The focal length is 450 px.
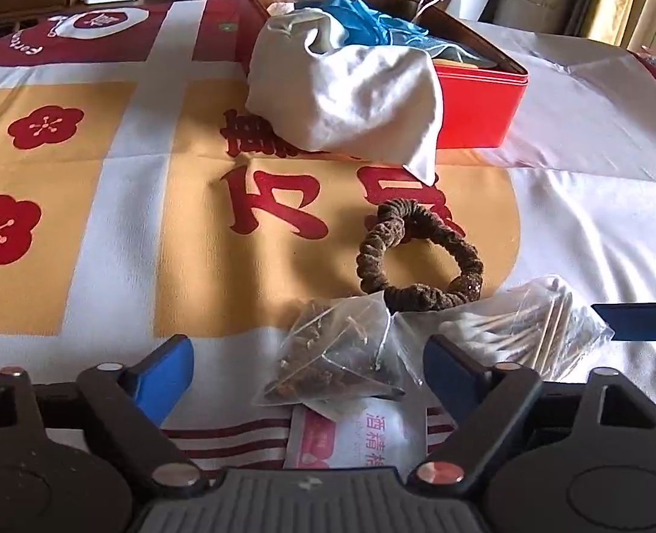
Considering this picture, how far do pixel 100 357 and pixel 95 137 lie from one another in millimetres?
152

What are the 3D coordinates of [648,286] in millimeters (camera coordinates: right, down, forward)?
(208, 17, 238)

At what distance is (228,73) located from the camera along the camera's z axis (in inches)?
12.50

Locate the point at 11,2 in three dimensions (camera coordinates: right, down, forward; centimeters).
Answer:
(-112.6, -92.2, 110.0)

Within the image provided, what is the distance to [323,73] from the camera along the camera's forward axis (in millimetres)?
221

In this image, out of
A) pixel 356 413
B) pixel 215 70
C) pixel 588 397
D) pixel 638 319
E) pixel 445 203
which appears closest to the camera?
pixel 588 397

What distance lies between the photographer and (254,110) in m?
0.268

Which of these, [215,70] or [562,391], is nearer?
[562,391]

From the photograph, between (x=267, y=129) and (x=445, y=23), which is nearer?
(x=267, y=129)

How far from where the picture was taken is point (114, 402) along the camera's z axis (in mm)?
81

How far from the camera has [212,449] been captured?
13.9 cm

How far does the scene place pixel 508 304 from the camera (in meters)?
0.182

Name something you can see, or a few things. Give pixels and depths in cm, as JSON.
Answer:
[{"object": "red tin", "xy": [482, 110], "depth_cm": 28.1}, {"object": "white cloth", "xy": [350, 98], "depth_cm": 23.5}, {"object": "pink-and-white packet", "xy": [356, 435], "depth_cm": 14.4}]

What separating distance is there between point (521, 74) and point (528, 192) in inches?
3.61

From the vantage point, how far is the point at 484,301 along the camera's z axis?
18.3 cm

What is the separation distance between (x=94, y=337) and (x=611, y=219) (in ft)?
1.064

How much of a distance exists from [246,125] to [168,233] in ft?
0.353

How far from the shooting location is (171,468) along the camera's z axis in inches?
2.45
